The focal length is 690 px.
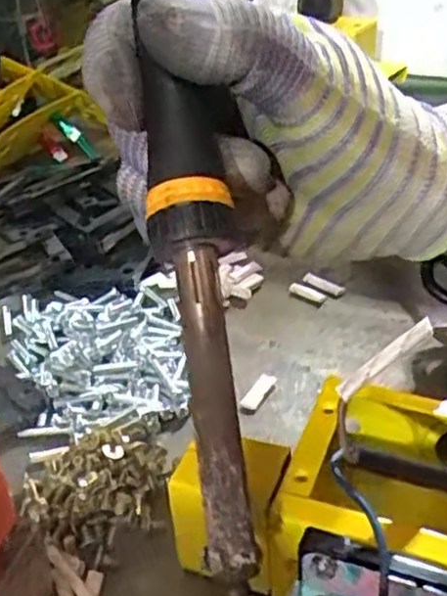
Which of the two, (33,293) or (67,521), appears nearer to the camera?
(67,521)

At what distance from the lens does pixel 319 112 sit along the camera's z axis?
8.14 inches

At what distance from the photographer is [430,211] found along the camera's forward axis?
0.246 meters

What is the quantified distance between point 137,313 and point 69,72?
1.107 feet

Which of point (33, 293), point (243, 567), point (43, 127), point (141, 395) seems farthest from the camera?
point (43, 127)

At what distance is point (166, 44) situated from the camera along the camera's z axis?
7.38 inches

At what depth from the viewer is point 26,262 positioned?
1.192 feet

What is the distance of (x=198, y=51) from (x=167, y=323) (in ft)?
0.549

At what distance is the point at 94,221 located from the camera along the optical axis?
1.242 feet

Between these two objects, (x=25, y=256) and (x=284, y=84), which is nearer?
(x=284, y=84)

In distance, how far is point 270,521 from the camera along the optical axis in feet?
0.632

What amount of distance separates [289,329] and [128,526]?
0.443 feet

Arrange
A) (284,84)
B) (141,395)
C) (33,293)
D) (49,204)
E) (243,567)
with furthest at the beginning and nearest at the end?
(49,204)
(33,293)
(141,395)
(284,84)
(243,567)

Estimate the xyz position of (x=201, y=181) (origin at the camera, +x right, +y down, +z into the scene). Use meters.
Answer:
(-0.006, -0.031, 0.187)

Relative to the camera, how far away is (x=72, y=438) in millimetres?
270

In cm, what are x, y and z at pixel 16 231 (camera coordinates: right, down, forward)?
(-11.6, -3.7, 38.5)

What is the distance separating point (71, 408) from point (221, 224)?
4.93 inches

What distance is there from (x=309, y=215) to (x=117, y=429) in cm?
10.9

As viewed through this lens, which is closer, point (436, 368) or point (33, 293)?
point (436, 368)

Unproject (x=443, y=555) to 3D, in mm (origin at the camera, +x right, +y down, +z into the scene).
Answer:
(55, 65, 175)

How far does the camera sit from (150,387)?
0.947ft

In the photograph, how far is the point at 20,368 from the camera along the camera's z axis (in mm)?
303

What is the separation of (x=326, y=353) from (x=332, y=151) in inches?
5.02
